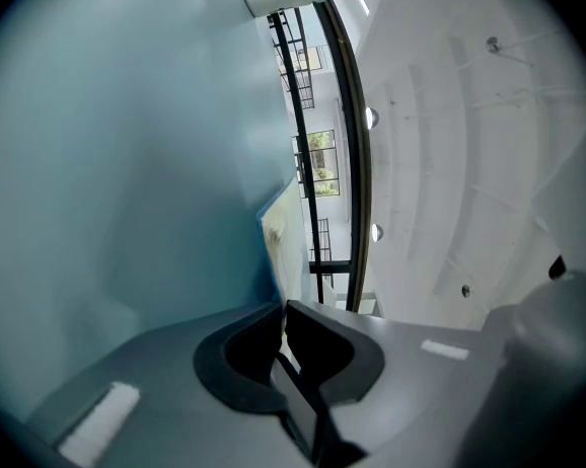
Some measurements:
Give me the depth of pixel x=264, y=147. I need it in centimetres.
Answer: Approx. 20.2cm.
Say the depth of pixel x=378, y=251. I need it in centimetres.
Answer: Approx. 545.1cm.
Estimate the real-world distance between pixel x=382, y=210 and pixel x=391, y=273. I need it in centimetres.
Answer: Approx. 258.2cm.
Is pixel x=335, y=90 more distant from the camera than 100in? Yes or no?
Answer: Yes.
